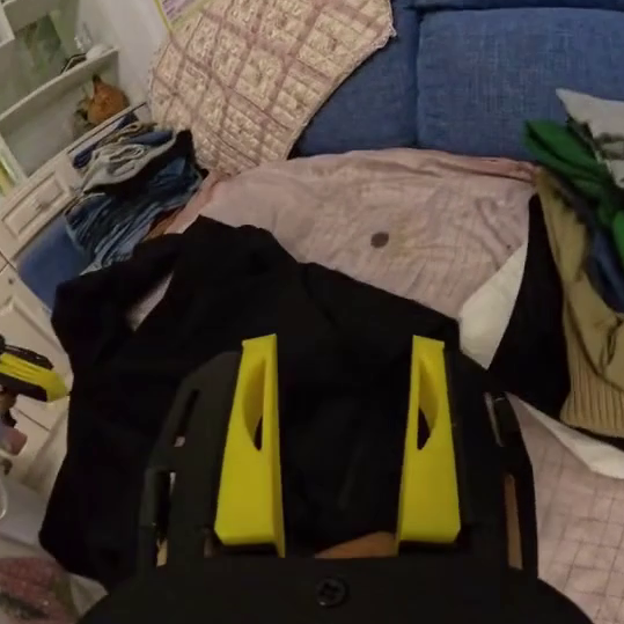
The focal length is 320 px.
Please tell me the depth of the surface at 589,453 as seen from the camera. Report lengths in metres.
0.229 m.
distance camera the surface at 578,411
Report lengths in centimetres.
22.1 cm.
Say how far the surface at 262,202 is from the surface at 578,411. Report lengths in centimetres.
92.1 cm.
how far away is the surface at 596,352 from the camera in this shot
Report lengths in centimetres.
20.2 cm.
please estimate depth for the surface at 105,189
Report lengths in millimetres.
1041 mm.
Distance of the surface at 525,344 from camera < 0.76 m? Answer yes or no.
Yes.
